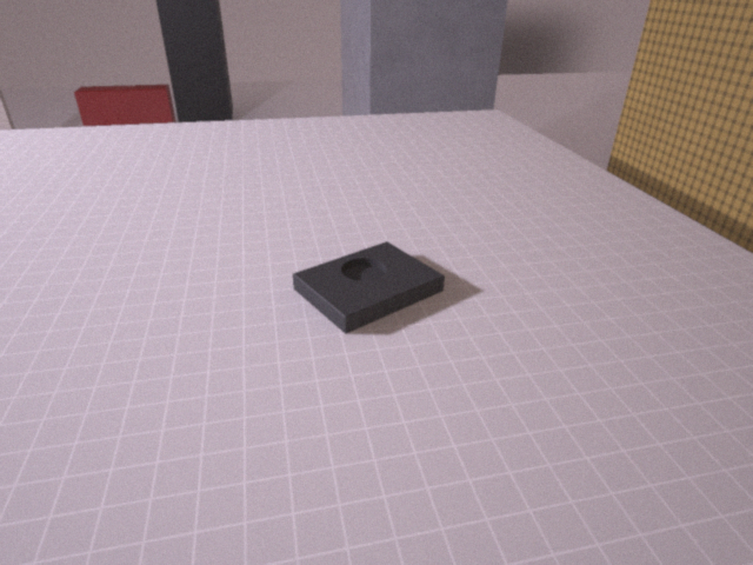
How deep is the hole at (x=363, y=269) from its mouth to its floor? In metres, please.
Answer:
0.005 m
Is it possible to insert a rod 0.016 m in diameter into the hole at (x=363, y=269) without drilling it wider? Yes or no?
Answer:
Yes
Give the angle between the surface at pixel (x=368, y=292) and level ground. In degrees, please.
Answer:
0°
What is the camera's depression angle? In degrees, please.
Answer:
32°
